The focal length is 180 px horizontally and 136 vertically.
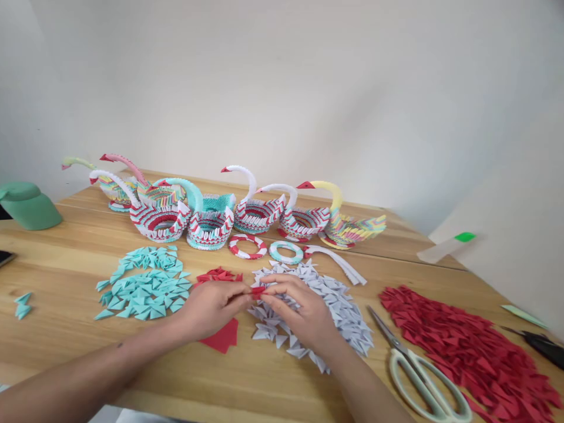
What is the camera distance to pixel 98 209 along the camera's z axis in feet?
1.324

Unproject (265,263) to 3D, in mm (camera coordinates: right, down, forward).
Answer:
(-41, 162, 445)

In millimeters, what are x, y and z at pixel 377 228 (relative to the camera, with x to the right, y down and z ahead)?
(235, 59, 587)

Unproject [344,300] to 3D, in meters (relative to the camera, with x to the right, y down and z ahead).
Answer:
(0.111, 0.229, 0.412)

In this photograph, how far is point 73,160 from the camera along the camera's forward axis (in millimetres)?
351

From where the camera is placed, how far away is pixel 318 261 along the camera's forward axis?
0.524 m

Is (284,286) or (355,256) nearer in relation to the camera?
(284,286)

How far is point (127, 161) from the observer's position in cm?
36.6

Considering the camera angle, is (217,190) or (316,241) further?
(217,190)

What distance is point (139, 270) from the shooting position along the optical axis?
0.305 metres

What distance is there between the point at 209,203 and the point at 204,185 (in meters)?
0.215

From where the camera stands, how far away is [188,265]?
35.8 cm

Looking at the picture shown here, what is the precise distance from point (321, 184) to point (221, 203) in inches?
11.01

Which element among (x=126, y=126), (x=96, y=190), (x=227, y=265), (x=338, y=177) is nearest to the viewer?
(x=227, y=265)

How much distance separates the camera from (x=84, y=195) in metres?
0.430

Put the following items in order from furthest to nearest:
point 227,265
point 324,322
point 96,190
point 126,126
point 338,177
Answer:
point 338,177 → point 126,126 → point 96,190 → point 227,265 → point 324,322

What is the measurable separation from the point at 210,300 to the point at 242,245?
0.793ft

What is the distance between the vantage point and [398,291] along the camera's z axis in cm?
50.9

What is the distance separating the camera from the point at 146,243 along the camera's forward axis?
1.174 ft

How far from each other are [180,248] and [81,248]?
0.692 feet

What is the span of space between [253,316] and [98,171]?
0.468m

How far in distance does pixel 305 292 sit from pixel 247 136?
0.654m

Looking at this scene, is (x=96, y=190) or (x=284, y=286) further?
(x=96, y=190)
